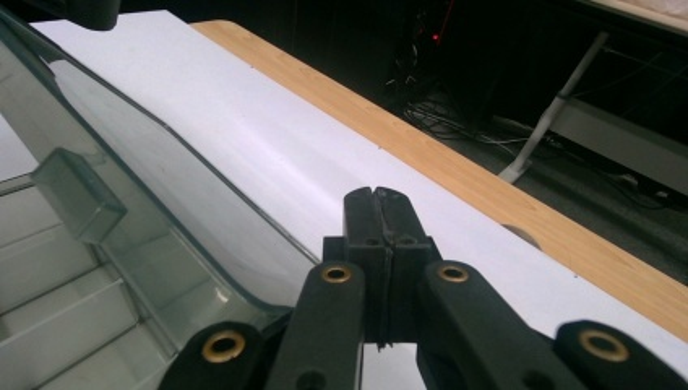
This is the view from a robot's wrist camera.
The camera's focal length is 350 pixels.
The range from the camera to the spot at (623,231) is 143 cm.
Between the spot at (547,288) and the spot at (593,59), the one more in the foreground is the spot at (547,288).
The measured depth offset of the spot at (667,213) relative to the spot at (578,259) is 125 cm.
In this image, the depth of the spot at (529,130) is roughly 183 cm.
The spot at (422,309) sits 7 cm from the camera.
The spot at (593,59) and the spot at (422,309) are 150 cm apart.
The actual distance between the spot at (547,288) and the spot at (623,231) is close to 153 cm.
